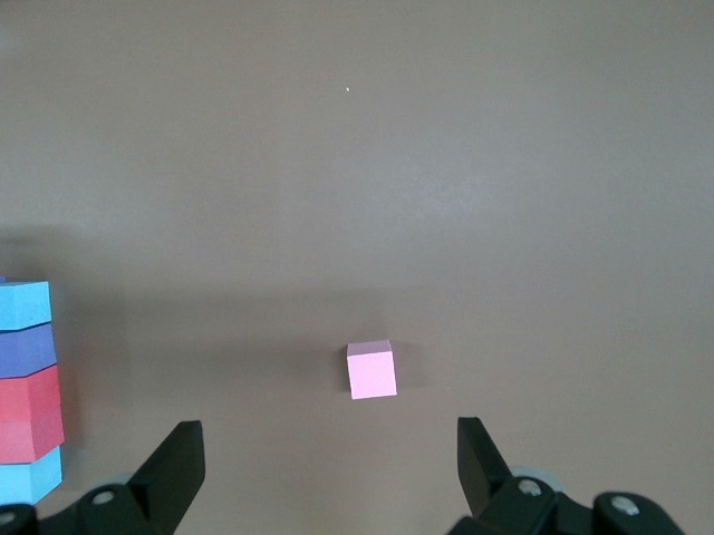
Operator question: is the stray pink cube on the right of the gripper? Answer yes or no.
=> Yes.
